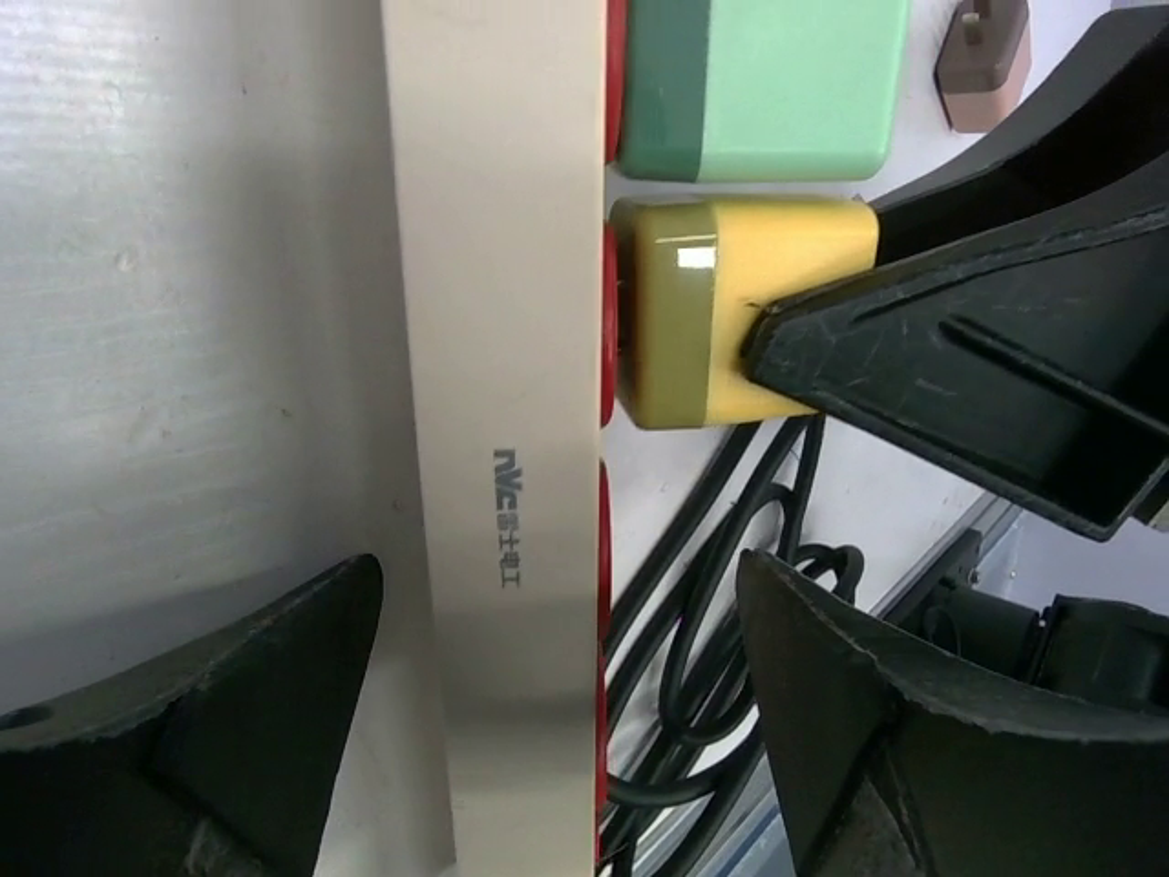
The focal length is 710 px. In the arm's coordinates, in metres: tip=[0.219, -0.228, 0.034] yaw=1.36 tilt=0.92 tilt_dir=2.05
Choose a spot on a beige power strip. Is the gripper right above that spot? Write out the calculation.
Beige power strip: pixel (497, 83)
Spot straight below the gripper: (469, 519)
Gap right in the picture ≈ -0.029 m, ignoring height (the point only appears right of the landing spot because of the viewpoint)
Gap up in the picture ≈ 0.085 m
Picture right, in the arm's axes = (cos(yaw), sin(yaw)) = (cos(1.36), sin(1.36)) = (0.209, 0.978)
Picture up, in the arm's axes = (-sin(yaw), cos(yaw)) = (-0.978, 0.209)
Move = gap right × picture right + gap up × picture up = -0.029 × (0.209, 0.978) + 0.085 × (-0.978, 0.209) = (-0.089, -0.011) m
New position = tip + move = (0.219, -0.228) + (-0.089, -0.011) = (0.130, -0.239) m
Distance to move = √((-0.089)² + (-0.011)²) = 0.090 m
Lined up (within 0.02 m)? 0.090 ≥ 0.02, so no
